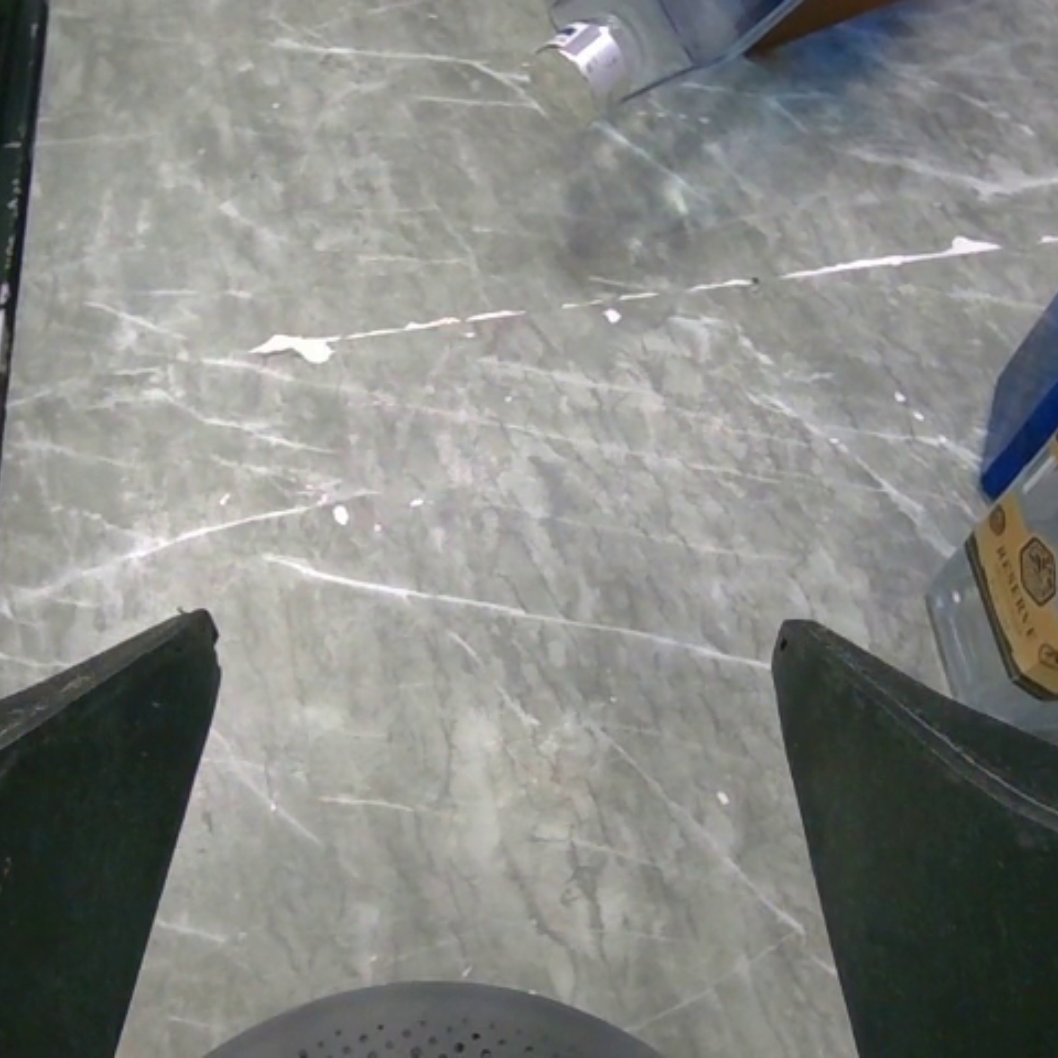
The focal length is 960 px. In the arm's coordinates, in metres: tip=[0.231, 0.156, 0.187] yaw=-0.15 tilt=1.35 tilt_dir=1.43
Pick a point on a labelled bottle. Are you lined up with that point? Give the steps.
Labelled bottle: pixel (629, 45)
Going straight down, the gripper lands at: (517, 838)
Gap right in the image ~ 0.041 m
Gap up in the image ~ 0.277 m
Image right, in the arm's axes = (cos(yaw), sin(yaw)) = (cos(-0.15), sin(-0.15)) = (0.989, -0.149)
Image up, in the arm's axes = (-sin(yaw), cos(yaw)) = (0.149, 0.989)
Move = gap right * image right + gap up * image up = 0.041 * (0.989, -0.149) + 0.277 * (0.149, 0.989) = (0.082, 0.268) m
New position = tip + move = (0.231, 0.156) + (0.082, 0.268) = (0.313, 0.424) m
Distance to move = sqrt(0.082**2 + 0.268**2) = 0.280 m
Lined up (within 0.02 m)? 0.280 >= 0.02, so no
